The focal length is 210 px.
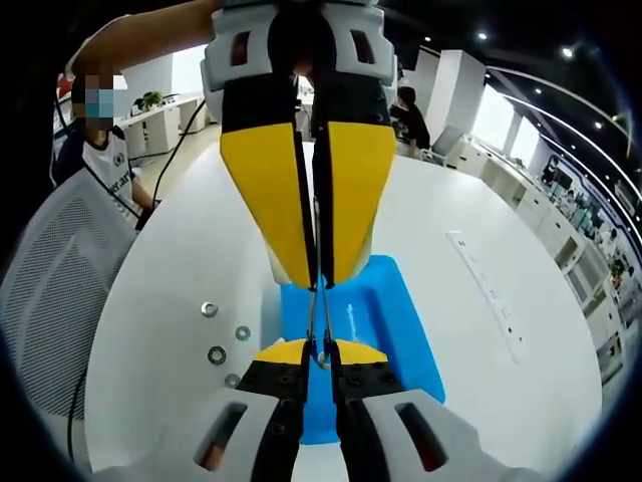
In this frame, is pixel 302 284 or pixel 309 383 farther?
pixel 309 383

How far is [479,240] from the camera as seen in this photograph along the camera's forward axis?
388 mm

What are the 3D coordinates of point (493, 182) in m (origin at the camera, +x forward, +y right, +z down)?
(2.229, 2.447, -0.913)

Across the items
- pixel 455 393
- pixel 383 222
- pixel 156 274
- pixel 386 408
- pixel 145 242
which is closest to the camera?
pixel 386 408

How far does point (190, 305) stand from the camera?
0.198m

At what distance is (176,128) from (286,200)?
375.2 cm

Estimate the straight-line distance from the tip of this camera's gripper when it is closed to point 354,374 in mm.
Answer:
54

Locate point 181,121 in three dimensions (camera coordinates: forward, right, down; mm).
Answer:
(2709, -2575, -2259)

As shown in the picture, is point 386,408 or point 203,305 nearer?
point 386,408

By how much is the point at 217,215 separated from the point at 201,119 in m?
4.237

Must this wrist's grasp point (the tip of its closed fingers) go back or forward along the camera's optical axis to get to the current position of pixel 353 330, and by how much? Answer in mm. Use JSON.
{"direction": "forward", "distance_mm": 85}

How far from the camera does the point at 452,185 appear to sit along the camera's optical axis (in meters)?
0.609

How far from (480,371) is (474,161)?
10.620 feet

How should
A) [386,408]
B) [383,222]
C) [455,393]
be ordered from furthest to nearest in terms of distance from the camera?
[383,222], [455,393], [386,408]

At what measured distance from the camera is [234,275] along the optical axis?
0.789ft

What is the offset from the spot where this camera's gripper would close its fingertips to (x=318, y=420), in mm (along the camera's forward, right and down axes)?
(12, -8, 89)

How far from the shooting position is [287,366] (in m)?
0.077

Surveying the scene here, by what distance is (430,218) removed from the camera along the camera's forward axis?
16.17 inches

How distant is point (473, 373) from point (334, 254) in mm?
266

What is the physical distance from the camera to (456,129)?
1.641 metres

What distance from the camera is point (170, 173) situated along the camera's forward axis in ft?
6.163

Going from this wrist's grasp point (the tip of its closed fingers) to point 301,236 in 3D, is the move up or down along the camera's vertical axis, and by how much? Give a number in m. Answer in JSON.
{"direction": "up", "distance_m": 0.064}

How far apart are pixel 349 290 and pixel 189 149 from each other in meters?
3.336

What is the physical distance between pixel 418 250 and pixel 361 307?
161 mm

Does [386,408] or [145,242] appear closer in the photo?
[386,408]

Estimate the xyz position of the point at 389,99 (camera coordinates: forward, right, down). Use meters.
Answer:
(0.063, 0.025, -0.054)

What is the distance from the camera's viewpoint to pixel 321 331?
8.08 inches
